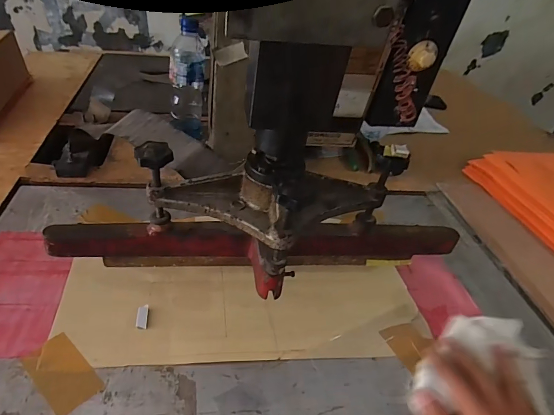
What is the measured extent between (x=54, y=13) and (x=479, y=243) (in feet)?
5.821

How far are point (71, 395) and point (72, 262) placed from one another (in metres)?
0.177

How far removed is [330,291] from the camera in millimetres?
483

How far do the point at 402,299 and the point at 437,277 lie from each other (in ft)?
0.260

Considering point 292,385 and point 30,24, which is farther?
point 30,24

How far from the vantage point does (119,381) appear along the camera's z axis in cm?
33.6

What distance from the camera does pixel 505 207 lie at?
2.299 ft

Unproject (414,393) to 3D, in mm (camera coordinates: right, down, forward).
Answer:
(139, 194, 383)

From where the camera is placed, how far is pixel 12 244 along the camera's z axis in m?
0.444

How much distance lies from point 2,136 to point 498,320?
0.885 meters

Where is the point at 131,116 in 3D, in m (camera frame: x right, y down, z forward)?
(-0.202, -0.126, 0.462)

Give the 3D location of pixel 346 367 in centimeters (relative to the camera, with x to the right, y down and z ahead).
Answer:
(7.4, 17.7, 39.7)

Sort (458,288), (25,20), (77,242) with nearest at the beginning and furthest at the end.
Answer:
(77,242) < (458,288) < (25,20)

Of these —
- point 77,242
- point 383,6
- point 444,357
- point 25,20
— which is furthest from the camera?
point 25,20

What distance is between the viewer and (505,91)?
1994mm

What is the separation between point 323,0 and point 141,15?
1.547 meters

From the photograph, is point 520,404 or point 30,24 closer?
point 520,404

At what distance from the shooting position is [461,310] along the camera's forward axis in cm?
48.9

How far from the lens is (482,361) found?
1.321ft

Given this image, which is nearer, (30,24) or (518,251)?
(518,251)

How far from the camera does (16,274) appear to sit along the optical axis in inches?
16.14

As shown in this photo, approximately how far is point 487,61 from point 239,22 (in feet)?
6.557

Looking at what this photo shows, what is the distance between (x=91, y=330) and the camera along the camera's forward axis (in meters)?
0.369
